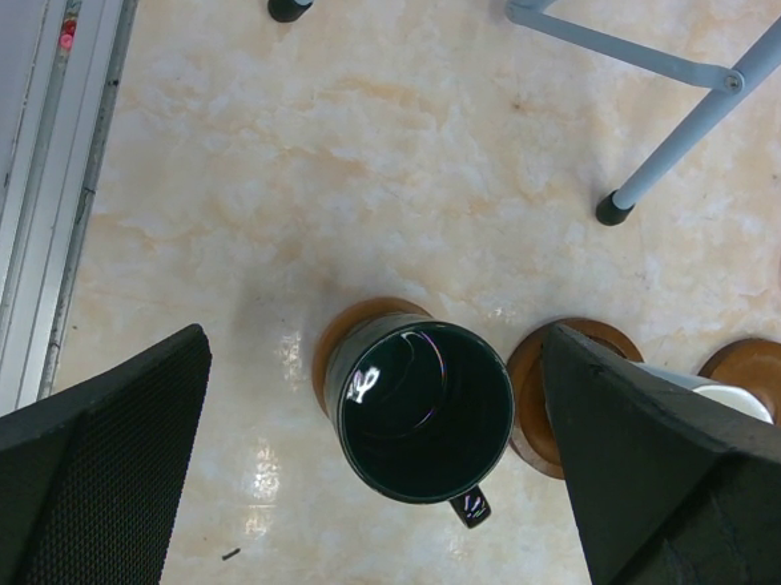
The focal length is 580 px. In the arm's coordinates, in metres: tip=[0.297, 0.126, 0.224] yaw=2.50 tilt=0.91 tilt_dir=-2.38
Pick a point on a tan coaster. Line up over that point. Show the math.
Tan coaster: pixel (531, 438)
Going straight down, the gripper lands at: (304, 304)
Error right in the picture ≈ 0.149 m
Error up in the picture ≈ -0.089 m
Picture right, in the arm's axes = (cos(yaw), sin(yaw)) = (cos(2.50), sin(2.50)) = (-0.801, 0.598)
Picture up, in the arm's axes = (-sin(yaw), cos(yaw)) = (-0.598, -0.801)
Move = error right · picture right + error up · picture up = 0.149 · (-0.801, 0.598) + (-0.089) · (-0.598, -0.801) = (-0.066, 0.160) m
Goal = tip + move = (0.297, 0.126) + (-0.066, 0.160) = (0.231, 0.286) m
Distance to move = √((-0.066)² + 0.160²) = 0.173 m
Lined up before the move (within 0.02 m)? 0.173 ≥ 0.02, so no
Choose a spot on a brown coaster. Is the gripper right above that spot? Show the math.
Brown coaster: pixel (757, 366)
Going straight down, the gripper lands at: (304, 304)
Error right in the picture ≈ 0.330 m
Error up in the picture ≈ -0.048 m
Picture right, in the arm's axes = (cos(yaw), sin(yaw)) = (cos(2.50), sin(2.50)) = (-0.801, 0.598)
Picture up, in the arm's axes = (-sin(yaw), cos(yaw)) = (-0.598, -0.801)
Move = error right · picture right + error up · picture up = 0.330 · (-0.801, 0.598) + (-0.048) · (-0.598, -0.801) = (-0.236, 0.236) m
Goal = tip + move = (0.297, 0.126) + (-0.236, 0.236) = (0.061, 0.362) m
Distance to move = √((-0.236)² + 0.236²) = 0.334 m
Lined up (within 0.02 m)? 0.334 ≥ 0.02, so no
